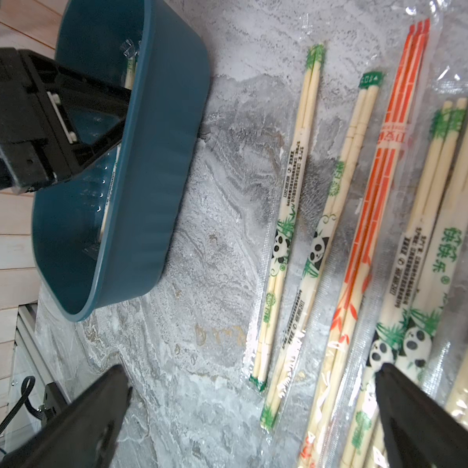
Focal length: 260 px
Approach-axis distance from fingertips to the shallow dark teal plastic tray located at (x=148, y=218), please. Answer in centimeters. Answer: 11.6 cm.
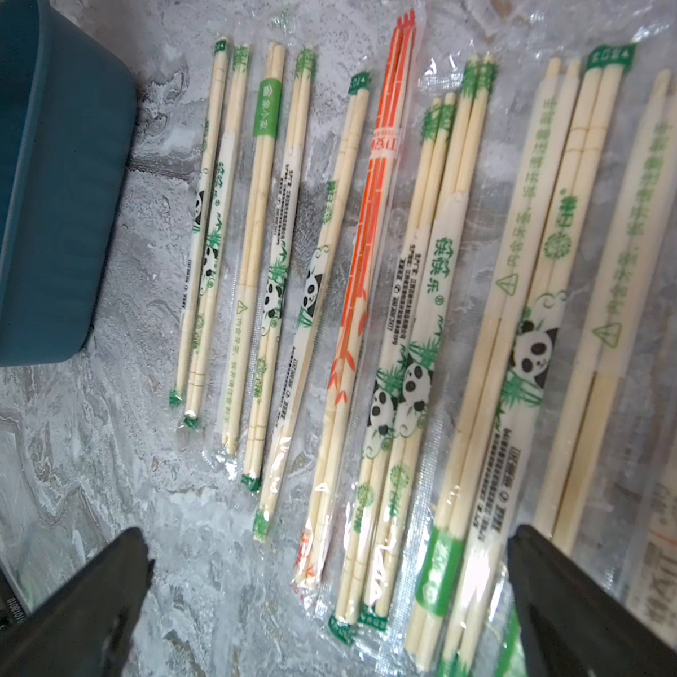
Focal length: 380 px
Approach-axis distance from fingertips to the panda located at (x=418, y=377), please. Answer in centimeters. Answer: 5.8 cm.
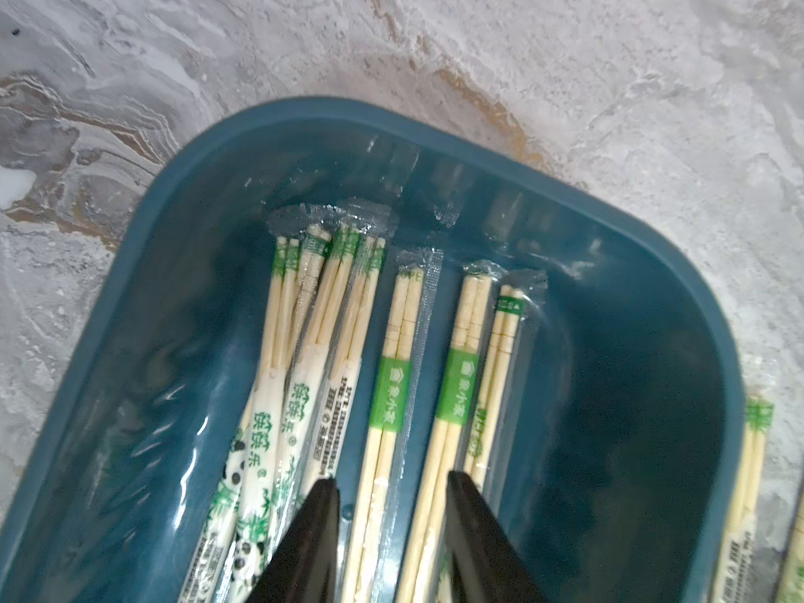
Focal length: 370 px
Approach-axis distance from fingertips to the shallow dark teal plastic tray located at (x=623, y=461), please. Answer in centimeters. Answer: 2.1 cm.
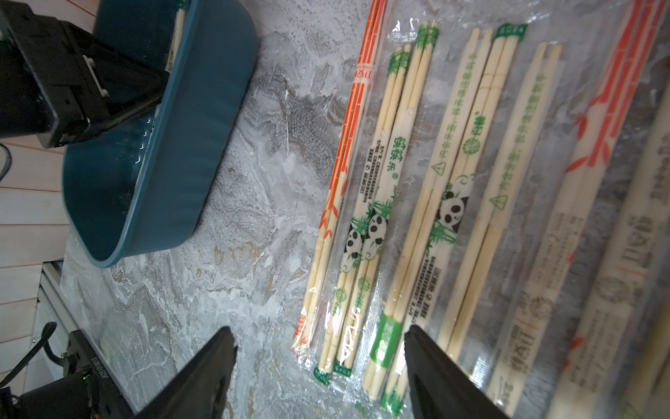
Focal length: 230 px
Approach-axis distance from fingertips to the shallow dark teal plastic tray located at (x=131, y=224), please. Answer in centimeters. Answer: 8.1 cm.
